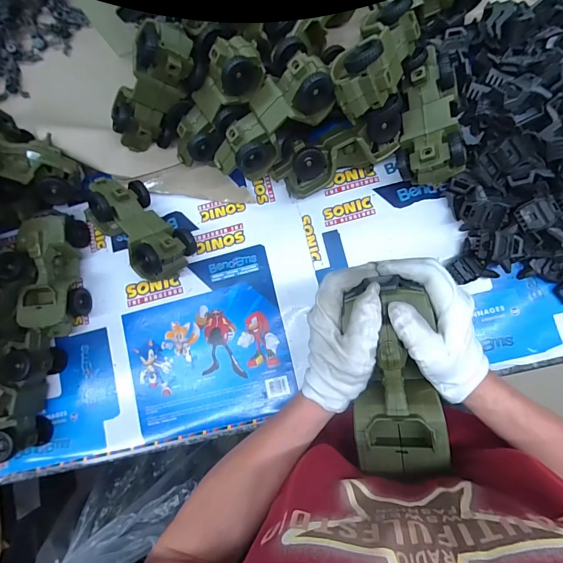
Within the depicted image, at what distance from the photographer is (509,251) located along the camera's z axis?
472 millimetres

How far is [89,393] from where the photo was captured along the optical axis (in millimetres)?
561

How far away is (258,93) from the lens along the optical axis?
18.47 inches

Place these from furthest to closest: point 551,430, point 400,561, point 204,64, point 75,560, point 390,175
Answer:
point 75,560 > point 390,175 > point 204,64 > point 551,430 > point 400,561

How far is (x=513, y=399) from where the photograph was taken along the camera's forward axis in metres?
0.31

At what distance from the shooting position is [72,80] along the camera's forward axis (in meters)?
0.62

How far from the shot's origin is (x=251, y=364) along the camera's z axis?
0.53m

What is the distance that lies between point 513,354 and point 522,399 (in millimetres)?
213

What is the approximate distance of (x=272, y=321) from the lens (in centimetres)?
53.9

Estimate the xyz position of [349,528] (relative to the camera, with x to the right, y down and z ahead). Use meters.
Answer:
(0.040, 0.146, 0.205)

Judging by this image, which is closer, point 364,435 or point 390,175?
point 364,435

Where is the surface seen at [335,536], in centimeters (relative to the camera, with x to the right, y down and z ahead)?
(3.0, 14.3, 19.4)

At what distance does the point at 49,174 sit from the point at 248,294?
35.5 cm

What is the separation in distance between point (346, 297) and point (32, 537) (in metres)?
1.33

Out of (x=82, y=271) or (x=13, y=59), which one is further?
(x=13, y=59)

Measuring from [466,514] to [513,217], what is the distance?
0.42 m

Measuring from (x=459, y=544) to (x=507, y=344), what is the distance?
15.16 inches

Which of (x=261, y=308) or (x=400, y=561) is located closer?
(x=400, y=561)

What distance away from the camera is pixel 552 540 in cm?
16.6

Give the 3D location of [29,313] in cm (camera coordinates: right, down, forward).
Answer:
(-37.8, 4.8, 52.0)

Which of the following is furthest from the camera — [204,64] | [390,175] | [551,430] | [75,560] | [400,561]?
[75,560]

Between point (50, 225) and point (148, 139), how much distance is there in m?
0.20

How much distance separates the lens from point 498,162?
480 mm
